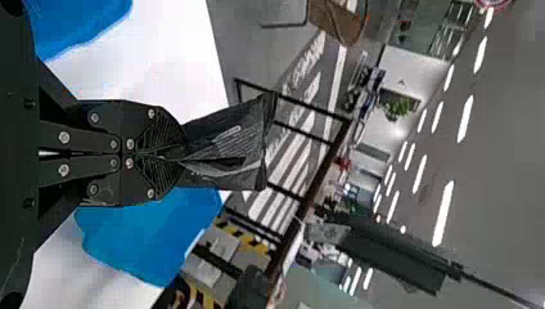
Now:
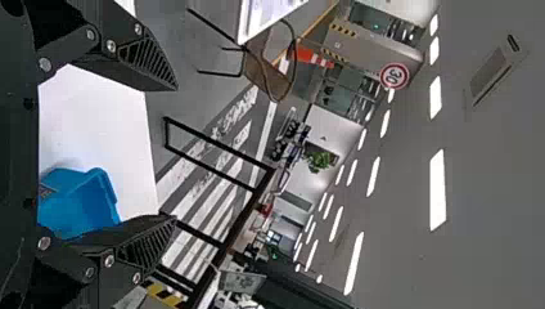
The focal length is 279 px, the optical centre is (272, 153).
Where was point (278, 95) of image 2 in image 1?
[350, 37]
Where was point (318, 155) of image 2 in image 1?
[395, 101]
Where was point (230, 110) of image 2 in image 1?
[298, 63]
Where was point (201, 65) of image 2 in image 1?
[265, 18]
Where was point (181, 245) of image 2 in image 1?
[264, 199]
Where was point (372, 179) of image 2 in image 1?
[463, 122]
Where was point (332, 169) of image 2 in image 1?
[412, 115]
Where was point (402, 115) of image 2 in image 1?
[504, 41]
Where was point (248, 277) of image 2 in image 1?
[332, 228]
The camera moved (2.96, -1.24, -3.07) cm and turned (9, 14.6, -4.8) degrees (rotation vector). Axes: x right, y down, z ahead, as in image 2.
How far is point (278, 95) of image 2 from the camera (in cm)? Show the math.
Same point in image 1: (350, 37)
Lens distortion: small
Corrected for the turn = (350, 37) rotated by (-9, -14.6, 4.8) degrees = (282, 93)
Shift in x = 282 - 278 = 4 px, too small to triangulate
Estimated depth ≈ 220.8 cm
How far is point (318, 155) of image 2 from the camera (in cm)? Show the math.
Same point in image 1: (395, 101)
Lens distortion: small
Corrected for the turn = (395, 101) rotated by (-9, -14.6, 4.8) degrees = (318, 154)
Shift in y = 154 - 155 = -1 px, too small to triangulate
Estimated depth ≈ 1002.4 cm
